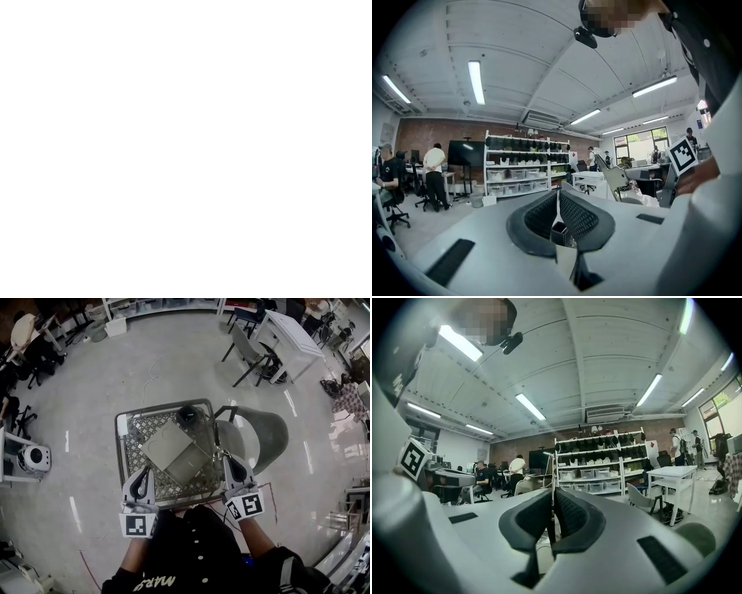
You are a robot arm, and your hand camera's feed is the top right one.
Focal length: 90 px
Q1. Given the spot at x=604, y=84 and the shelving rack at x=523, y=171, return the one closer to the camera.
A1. spot at x=604, y=84

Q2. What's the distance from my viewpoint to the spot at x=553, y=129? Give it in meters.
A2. 3.898

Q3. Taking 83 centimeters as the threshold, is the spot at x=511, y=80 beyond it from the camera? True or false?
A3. true

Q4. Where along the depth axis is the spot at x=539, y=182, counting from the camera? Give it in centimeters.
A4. 267.0

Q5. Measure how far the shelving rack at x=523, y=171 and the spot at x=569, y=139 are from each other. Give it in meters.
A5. 2.804

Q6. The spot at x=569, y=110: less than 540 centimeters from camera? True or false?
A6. true

